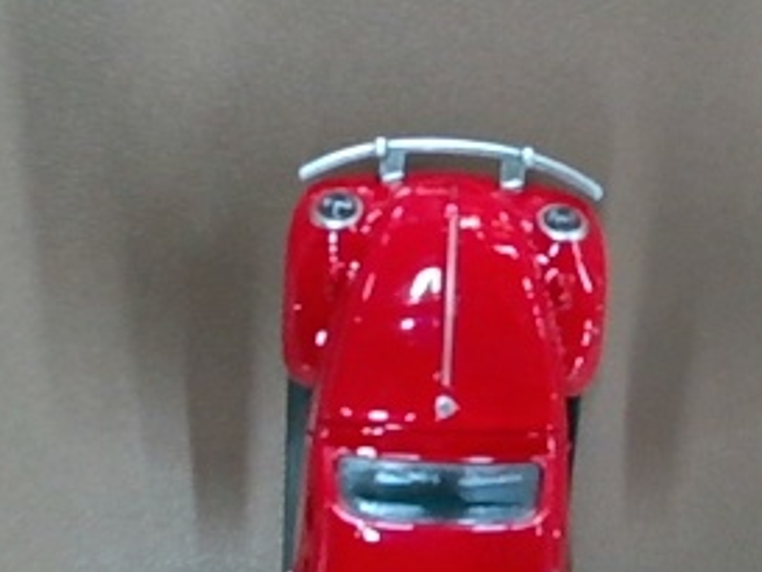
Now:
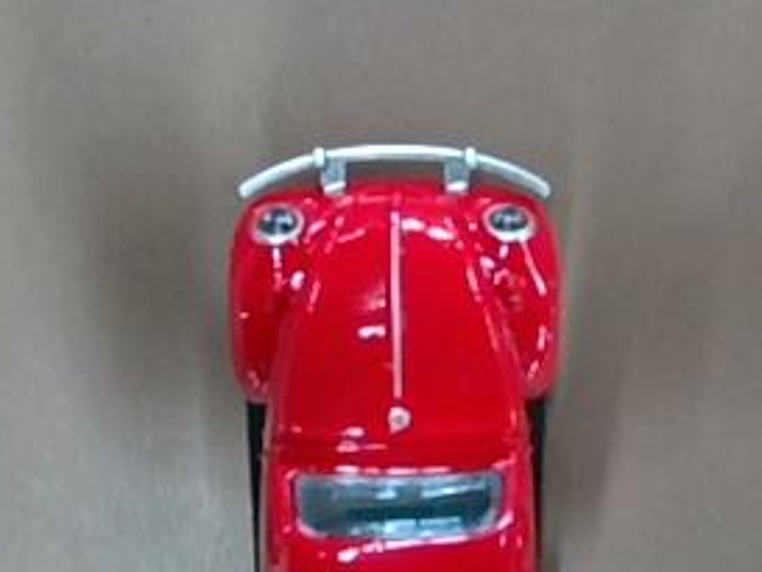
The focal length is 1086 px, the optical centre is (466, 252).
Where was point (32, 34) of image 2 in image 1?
[70, 234]
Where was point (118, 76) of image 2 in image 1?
[152, 269]
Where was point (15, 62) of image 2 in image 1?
[55, 260]
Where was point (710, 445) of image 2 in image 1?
out of view
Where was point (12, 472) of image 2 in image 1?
out of view
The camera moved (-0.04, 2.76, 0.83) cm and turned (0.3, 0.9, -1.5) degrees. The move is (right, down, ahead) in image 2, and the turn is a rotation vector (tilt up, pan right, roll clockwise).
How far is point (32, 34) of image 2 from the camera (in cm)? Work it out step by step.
In image 1: (70, 234)
Lens distortion: small
With the camera's turn undone = (70, 234) rotated by (-0.3, -0.9, 1.5) degrees = (51, 229)
Disparity in y = 229 − 34 = 195 px
Pixels from centre = 229 − 252 = -23 px
Depth = (focal length × move down − pixels from centre × move ahead) ÷ disparity = (1086 × 2.76 − (-23) × 0.83) ÷ 195 = (2997.36 − (-19.09)) ÷ 195 = 3016.45 ÷ 195 = 15.5 cm
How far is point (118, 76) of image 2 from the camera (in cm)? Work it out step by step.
In image 1: (152, 269)
Lens distortion: small
With the camera's turn undone = (152, 269) rotated by (-0.3, -0.9, 1.5) degrees = (133, 266)
Disparity in y = 266 − 76 = 190 px
Pixels from centre = 266 − 252 = 14 px
Depth = (focal length × move down − pixels from centre × move ahead) ÷ disparity = (1086 × 2.76 − 14 × 0.83) ÷ 190 = (2997.36 − 11.62) ÷ 190 = 2985.74 ÷ 190 = 15.7 cm
